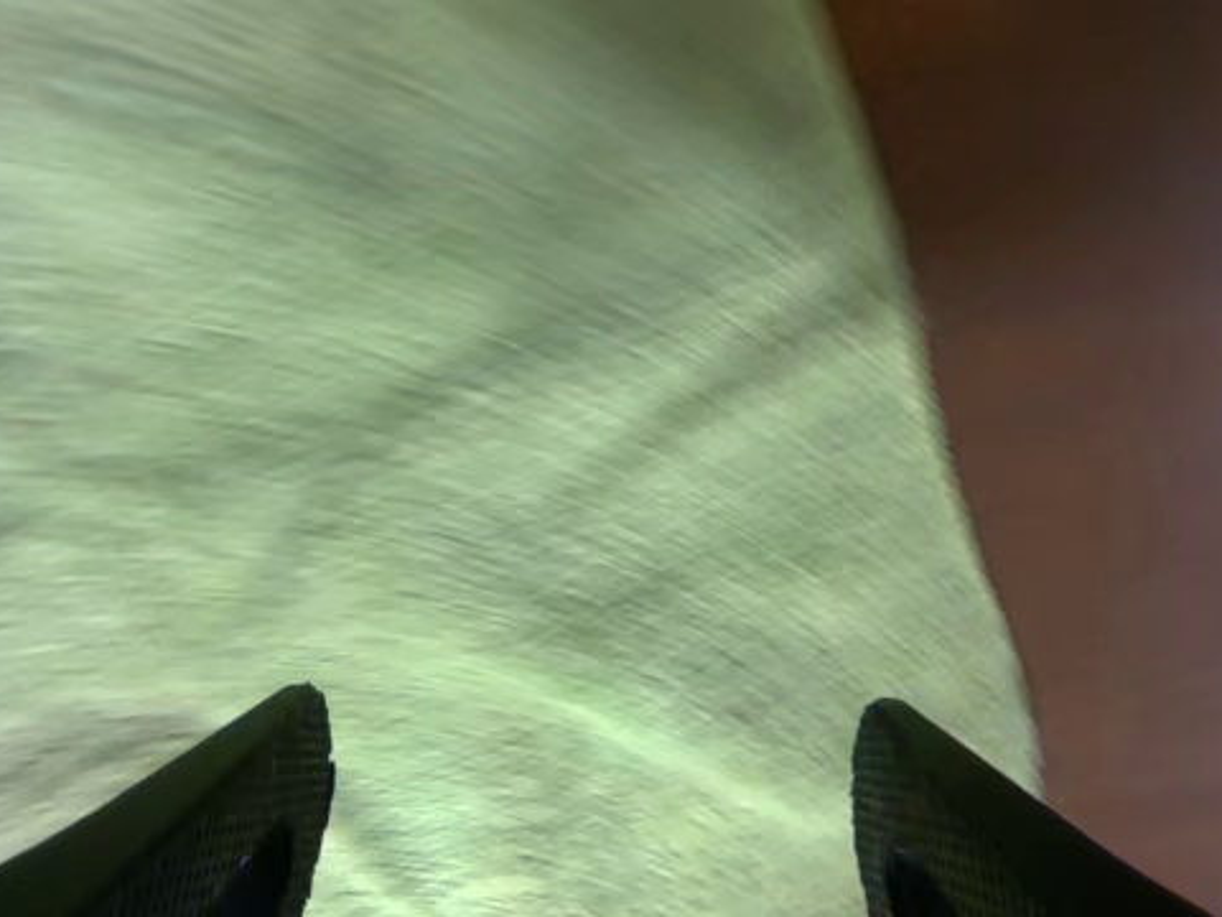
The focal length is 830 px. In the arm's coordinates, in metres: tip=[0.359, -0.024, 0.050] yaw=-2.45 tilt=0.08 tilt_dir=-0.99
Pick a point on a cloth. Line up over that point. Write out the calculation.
Cloth: at (352, 334)
Spot straight below the gripper: (589, 543)
Offset right in the image ≈ -0.040 m
Offset up in the image ≈ 0.037 m
Image right, in the arm's axes = (cos(yaw), sin(yaw)) = (cos(-2.45), sin(-2.45)) = (-0.770, -0.638)
Image up, in the arm's axes = (-sin(yaw), cos(yaw)) = (0.638, -0.770)
Move = offset right · image right + offset up · image up = -0.040 · (-0.770, -0.638) + 0.037 · (0.638, -0.770) = (0.054, -0.003) m
Target = tip + move = (0.359, -0.024) + (0.054, -0.003) = (0.413, -0.027) m
Length of the move = √(0.054² + (-0.003)²) = 0.054 m
Lined up before moving (within 0.02 m)? 0.054 ≥ 0.02, so no
